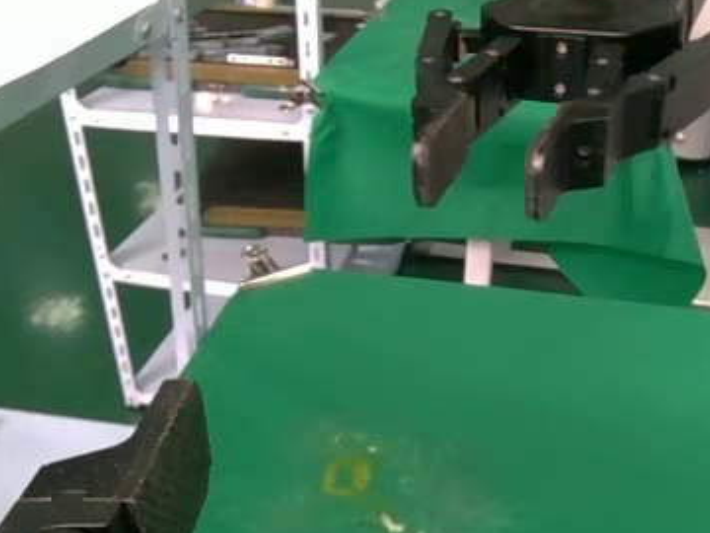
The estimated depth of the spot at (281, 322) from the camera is 0.712 metres.
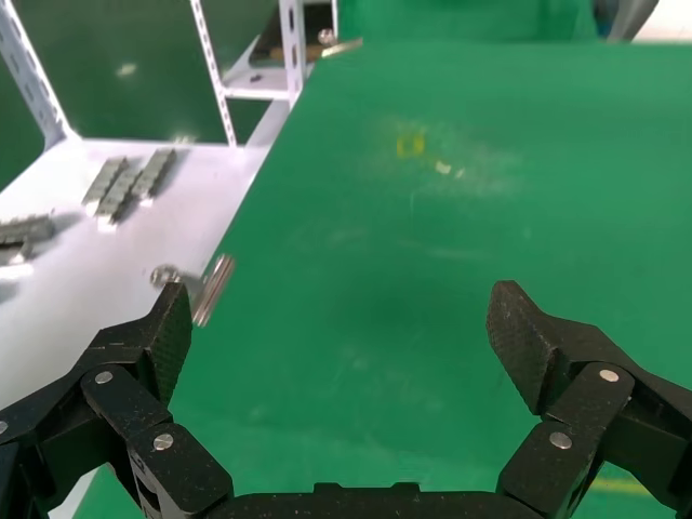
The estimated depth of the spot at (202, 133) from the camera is 2.022 metres.
